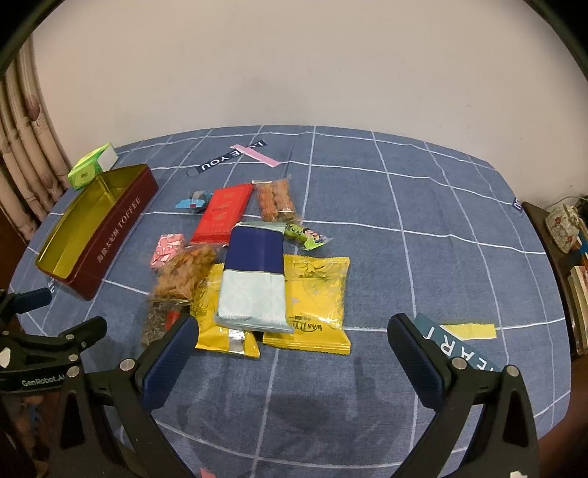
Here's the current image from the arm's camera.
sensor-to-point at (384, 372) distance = 160 millimeters
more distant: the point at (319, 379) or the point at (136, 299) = the point at (136, 299)
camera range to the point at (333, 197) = 293 millimeters
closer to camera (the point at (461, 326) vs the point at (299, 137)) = the point at (461, 326)
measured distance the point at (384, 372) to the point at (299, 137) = 412 millimeters
